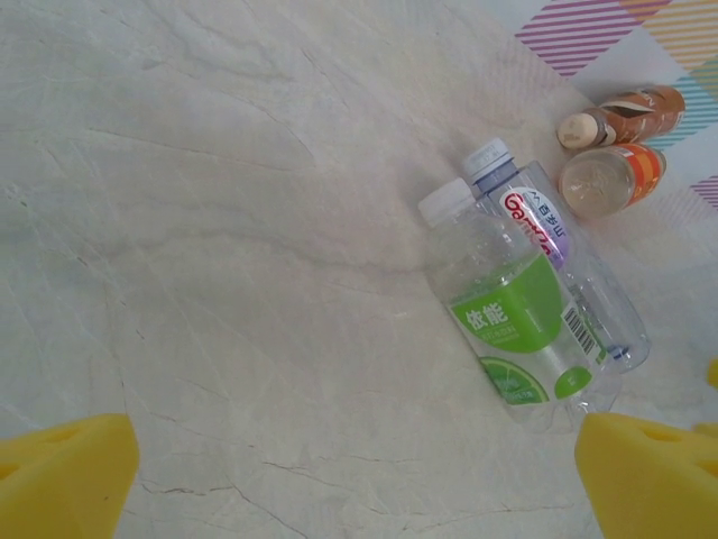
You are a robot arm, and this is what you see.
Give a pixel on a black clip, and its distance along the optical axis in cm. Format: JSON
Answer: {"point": null, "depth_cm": null}
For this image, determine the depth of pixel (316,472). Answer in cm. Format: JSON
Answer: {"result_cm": 20.7}
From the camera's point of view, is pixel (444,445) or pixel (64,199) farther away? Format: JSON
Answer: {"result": "pixel (444,445)"}
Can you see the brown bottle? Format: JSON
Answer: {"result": true}
